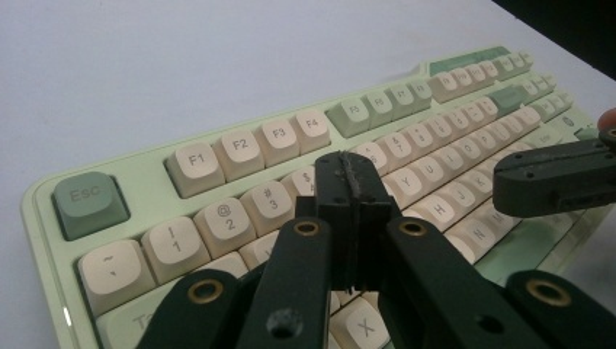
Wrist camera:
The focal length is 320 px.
In terms of distance to the camera, between pixel (497, 172) and pixel (353, 38) the larger belongs to pixel (353, 38).
The distance between the lens and pixel (546, 183) is 5 inches.
In this image, the depth of the number-row keys @ (218, 218) is roughly 4 inches.
The image puts pixel (416, 213) at a depth of 6 inches.
Of pixel (369, 63) and pixel (337, 310), the lower depth value goes to pixel (337, 310).
